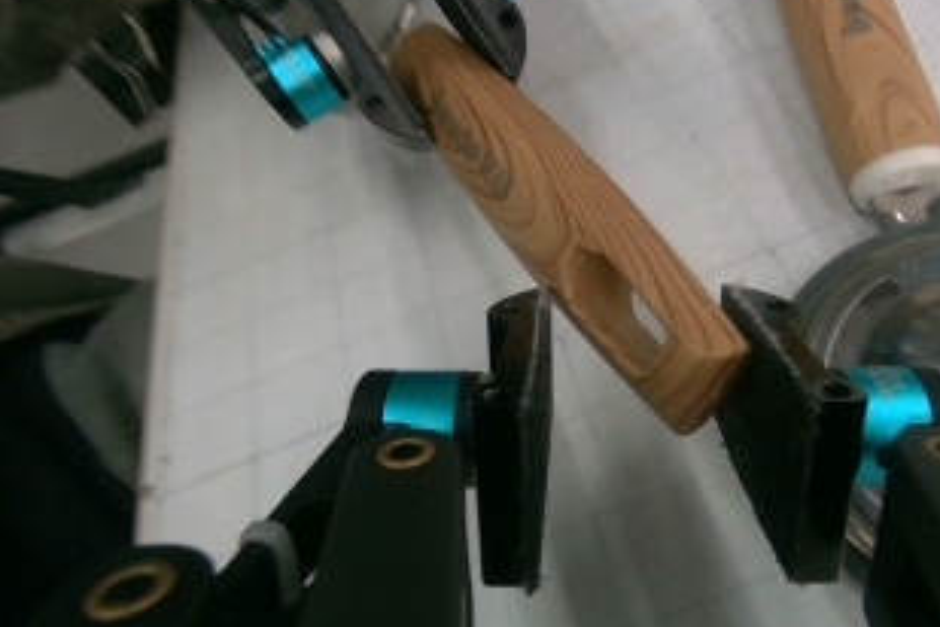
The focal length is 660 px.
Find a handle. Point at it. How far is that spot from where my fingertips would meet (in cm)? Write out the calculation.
Where the fingertips would meet: pixel (622, 356), depth ≈ 11.2 cm
Handle: pixel (594, 251), depth ≈ 8.8 cm
Ahead = object depth − fingertip depth = 8.8 − 11.2 = -2.4 cm
Right of the fingertips ≈ -0.6 cm
Down from the fingertips ≈ -1.5 cm
Straight-line distance = √(ahead² + right² + down²) = √((-2.4)² + (-0.6)² + (-1.5)²) = 2.9 cm
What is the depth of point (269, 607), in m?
0.06
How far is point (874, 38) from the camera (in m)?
0.14
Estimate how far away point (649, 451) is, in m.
0.12
